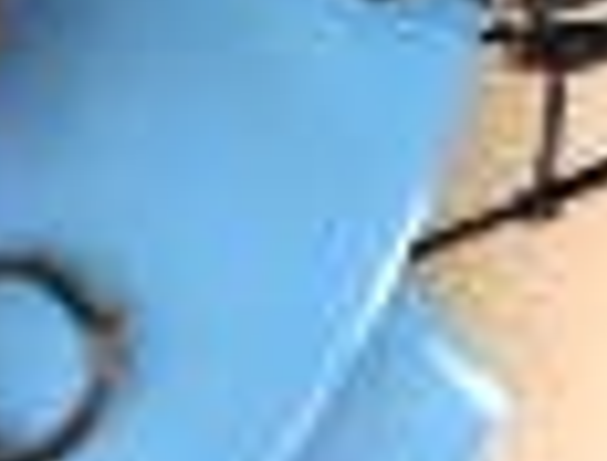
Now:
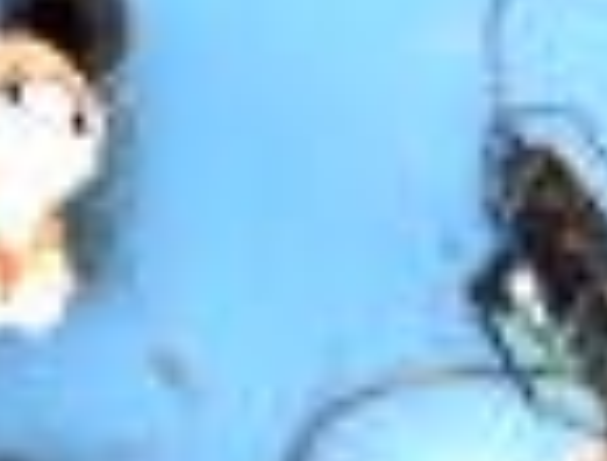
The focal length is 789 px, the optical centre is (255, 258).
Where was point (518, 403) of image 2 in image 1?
[350, 17]
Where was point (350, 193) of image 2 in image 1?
out of view
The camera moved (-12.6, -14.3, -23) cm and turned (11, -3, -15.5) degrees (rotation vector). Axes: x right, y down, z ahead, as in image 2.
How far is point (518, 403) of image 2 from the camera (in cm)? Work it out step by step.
Match in image 1: (350, 17)
Lens distortion: too large to triangulate
Estimated depth ≈ 61.4 cm
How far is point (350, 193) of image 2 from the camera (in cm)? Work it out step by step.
Match in image 1: out of view, so can't triangulate
Estimated depth ≈ 51.6 cm
